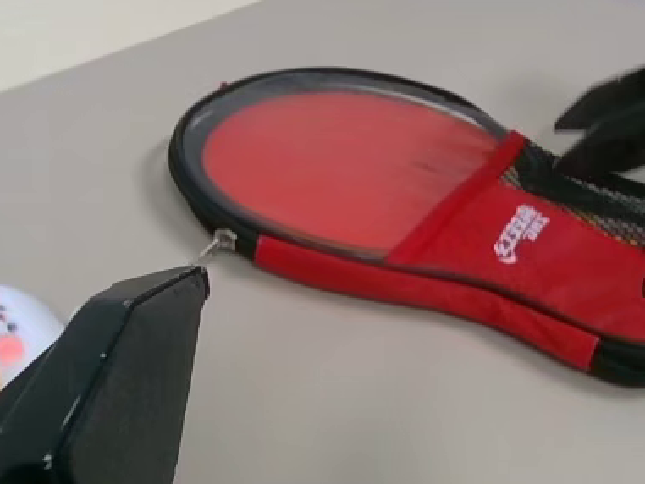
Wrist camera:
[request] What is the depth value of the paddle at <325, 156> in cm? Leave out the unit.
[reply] 36.7
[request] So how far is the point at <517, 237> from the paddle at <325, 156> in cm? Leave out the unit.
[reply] 11.7
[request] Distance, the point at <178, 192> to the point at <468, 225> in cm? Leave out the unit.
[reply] 14.3
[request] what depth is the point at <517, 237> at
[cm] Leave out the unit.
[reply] 30.3
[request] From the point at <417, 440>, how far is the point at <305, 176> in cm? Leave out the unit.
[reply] 16.7
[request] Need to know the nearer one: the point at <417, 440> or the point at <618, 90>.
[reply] point at <417, 440>
